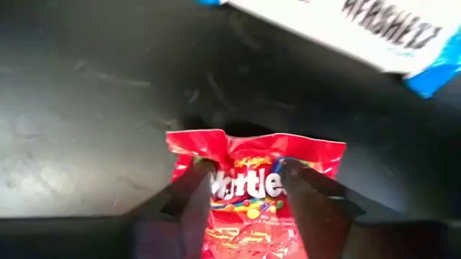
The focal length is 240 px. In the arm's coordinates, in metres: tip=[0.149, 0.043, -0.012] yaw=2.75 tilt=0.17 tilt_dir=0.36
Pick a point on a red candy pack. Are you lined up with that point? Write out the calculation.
Red candy pack: at (252, 205)
Where the gripper would land: (252, 168)
Gap right in the picture ~ 0.002 m
Gap up in the picture ~ -0.009 m
Picture right, in the arm's axes = (cos(yaw), sin(yaw)) = (cos(2.75), sin(2.75)) = (-0.924, 0.382)
Picture up, in the arm's axes = (-sin(yaw), cos(yaw)) = (-0.382, -0.924)
Move = gap right * picture right + gap up * picture up = 0.002 * (-0.924, 0.382) + (-0.009) * (-0.382, -0.924) = (0.002, 0.009) m
New position = tip + move = (0.149, 0.043) + (0.002, 0.009) = (0.151, 0.052) m
Distance to move = sqrt(0.002**2 + 0.009**2) = 0.009 m
Lined up (within 0.02 m)? 0.009 < 0.02, so yes
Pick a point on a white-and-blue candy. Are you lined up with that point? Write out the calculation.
White-and-blue candy: at (346, 29)
Where the gripper would land: (252, 168)
Gap right in the picture ~ 0.027 m
Gap up in the picture ~ 0.061 m
Picture right, in the arm's axes = (cos(yaw), sin(yaw)) = (cos(2.75), sin(2.75)) = (-0.924, 0.382)
Picture up, in the arm's axes = (-sin(yaw), cos(yaw)) = (-0.382, -0.924)
Move = gap right * picture right + gap up * picture up = 0.027 * (-0.924, 0.382) + 0.061 * (-0.382, -0.924) = (-0.048, -0.046) m
New position = tip + move = (0.149, 0.043) + (-0.048, -0.046) = (0.101, -0.003) m
Distance to move = sqrt((-0.048)**2 + (-0.046)**2) = 0.066 m
Lined up (within 0.02 m)? 0.066 >= 0.02, so no
